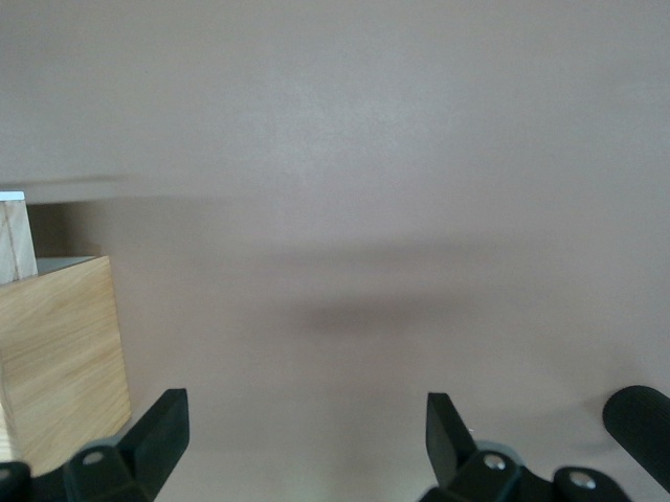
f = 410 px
**distance from camera to point [92, 64], in mm? Just the number.**
538

**distance from camera to point [617, 120], in mm? Just the number.**
528

**distance from camera to point [275, 355], in mm? Just the number.**
604

**distance from camera to point [317, 242], in mm? Just the number.**
571

**distance from camera to point [488, 19], in mm? Just the number.**
510

